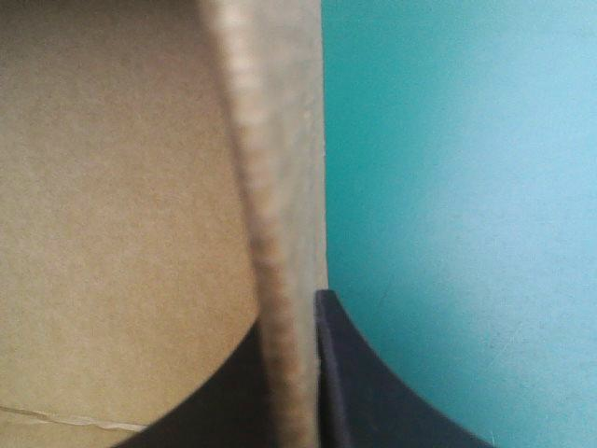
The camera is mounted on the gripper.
Determine whether the point at (593, 396) or the point at (415, 353) is closer to the camera. Return JSON. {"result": "point at (593, 396)"}
Determine whether the point at (376, 119) or the point at (567, 161) is closer to the camera. Return JSON. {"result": "point at (567, 161)"}
Determine whether the point at (448, 322) or the point at (235, 383) is closer to the camera. Return JSON. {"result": "point at (235, 383)"}
distance from camera to the point at (366, 387) (centimeters)? Return JSON. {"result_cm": 7.6}
Based on this photo, what's the distance between the point at (567, 161) and the point at (366, 387) (centimeters)? Return JSON. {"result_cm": 31.6}
distance the point at (235, 383) and the point at (448, 322)
In centimeters, please. Return JSON. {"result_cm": 27.9}
